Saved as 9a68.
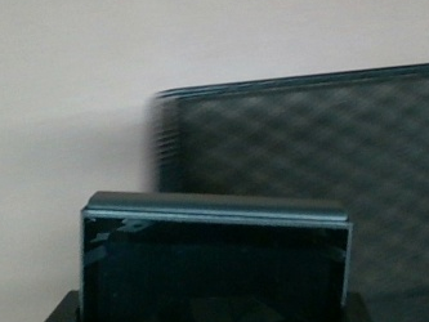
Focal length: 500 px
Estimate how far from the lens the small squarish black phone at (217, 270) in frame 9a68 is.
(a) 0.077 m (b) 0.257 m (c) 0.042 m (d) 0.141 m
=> d
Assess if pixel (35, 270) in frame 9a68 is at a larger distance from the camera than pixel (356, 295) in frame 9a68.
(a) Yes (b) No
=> a
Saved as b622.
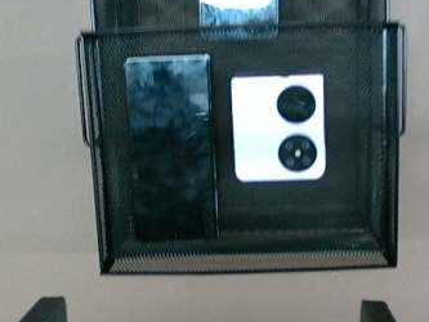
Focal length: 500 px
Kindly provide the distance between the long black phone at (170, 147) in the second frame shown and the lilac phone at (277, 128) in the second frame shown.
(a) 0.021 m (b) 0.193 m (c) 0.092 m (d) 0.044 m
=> c
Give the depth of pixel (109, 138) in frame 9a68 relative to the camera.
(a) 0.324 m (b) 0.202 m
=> a
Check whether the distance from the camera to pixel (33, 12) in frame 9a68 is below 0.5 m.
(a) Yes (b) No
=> a
